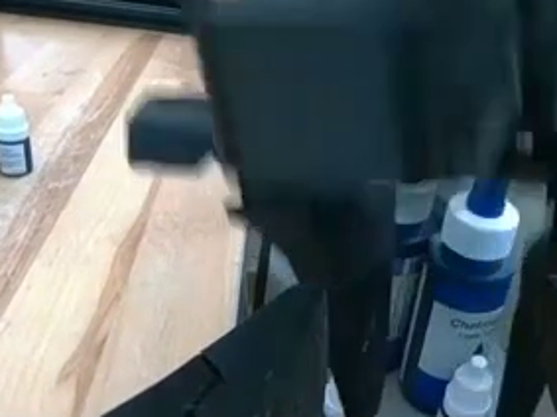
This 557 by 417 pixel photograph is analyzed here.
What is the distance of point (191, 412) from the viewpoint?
2.49 inches

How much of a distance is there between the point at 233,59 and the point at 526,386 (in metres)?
0.114

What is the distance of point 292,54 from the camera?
0.095 metres

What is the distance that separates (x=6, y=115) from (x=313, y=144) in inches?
13.18

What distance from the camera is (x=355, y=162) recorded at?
0.099 m

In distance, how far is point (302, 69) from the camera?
96 millimetres

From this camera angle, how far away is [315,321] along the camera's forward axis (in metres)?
0.088

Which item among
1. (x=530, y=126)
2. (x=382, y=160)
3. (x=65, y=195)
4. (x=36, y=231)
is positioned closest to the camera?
(x=382, y=160)

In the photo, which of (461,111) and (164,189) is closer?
(461,111)

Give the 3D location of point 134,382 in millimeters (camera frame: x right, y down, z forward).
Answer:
(-58, 72, 279)

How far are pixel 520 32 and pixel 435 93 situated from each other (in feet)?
0.184

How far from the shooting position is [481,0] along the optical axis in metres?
0.103

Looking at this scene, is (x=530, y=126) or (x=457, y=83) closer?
(x=457, y=83)

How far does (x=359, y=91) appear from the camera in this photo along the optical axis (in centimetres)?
9.4

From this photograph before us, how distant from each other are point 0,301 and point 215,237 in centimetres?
11.1

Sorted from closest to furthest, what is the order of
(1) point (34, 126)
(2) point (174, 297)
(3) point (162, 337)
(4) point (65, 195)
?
(3) point (162, 337)
(2) point (174, 297)
(4) point (65, 195)
(1) point (34, 126)

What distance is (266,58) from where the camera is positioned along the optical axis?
0.097m

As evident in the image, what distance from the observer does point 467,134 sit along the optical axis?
0.103 meters

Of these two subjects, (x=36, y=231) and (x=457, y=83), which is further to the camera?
(x=36, y=231)

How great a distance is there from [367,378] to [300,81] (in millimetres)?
124

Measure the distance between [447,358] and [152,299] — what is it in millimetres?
149

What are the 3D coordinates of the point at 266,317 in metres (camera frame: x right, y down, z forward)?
(-0.001, 0.015, 0.088)

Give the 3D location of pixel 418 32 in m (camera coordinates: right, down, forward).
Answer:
(0.020, -0.026, 0.090)
